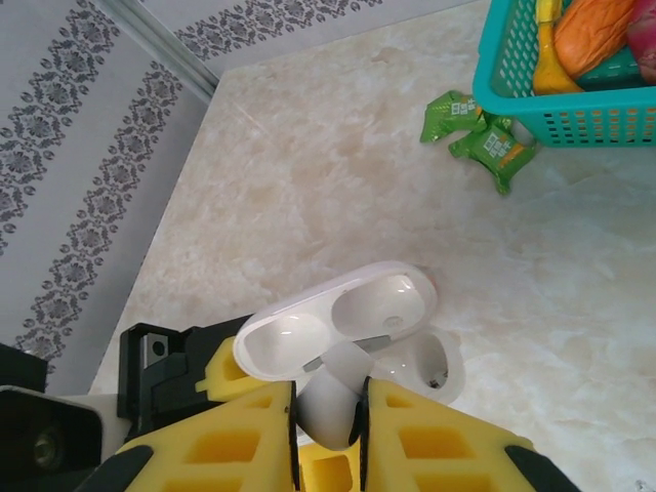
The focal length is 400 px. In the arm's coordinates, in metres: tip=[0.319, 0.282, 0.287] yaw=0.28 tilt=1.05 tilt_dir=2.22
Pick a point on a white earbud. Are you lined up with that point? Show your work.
White earbud: pixel (330, 405)
Going straight down, the gripper lands at: (330, 402)
Error right in the picture ≈ 0.003 m
Error up in the picture ≈ -0.002 m
Picture right, in the arm's axes = (cos(yaw), sin(yaw)) = (cos(0.28), sin(0.28)) = (0.961, 0.276)
Picture up, in the arm's axes = (-sin(yaw), cos(yaw)) = (-0.276, 0.961)
Move = error right * picture right + error up * picture up = 0.003 * (0.961, 0.276) + (-0.002) * (-0.276, 0.961) = (0.003, -0.001) m
New position = tip + move = (0.319, 0.282) + (0.003, -0.001) = (0.322, 0.281) m
Distance to move = sqrt(0.003^2 + (-0.001)^2) = 0.003 m
Lined up (within 0.02 m)? 0.003 < 0.02, so yes
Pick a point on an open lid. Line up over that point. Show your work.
Open lid: pixel (338, 313)
Going straight down, the gripper lands at: (330, 402)
Error right in the picture ≈ -0.002 m
Error up in the picture ≈ 0.025 m
Picture right, in the arm's axes = (cos(yaw), sin(yaw)) = (cos(0.28), sin(0.28)) = (0.961, 0.276)
Picture up, in the arm's axes = (-sin(yaw), cos(yaw)) = (-0.276, 0.961)
Move = error right * picture right + error up * picture up = -0.002 * (0.961, 0.276) + 0.025 * (-0.276, 0.961) = (-0.009, 0.023) m
New position = tip + move = (0.319, 0.282) + (-0.009, 0.023) = (0.310, 0.305) m
Distance to move = sqrt((-0.009)^2 + 0.023^2) = 0.025 m
Lined up before the move (within 0.02 m)? 0.025 >= 0.02, so no
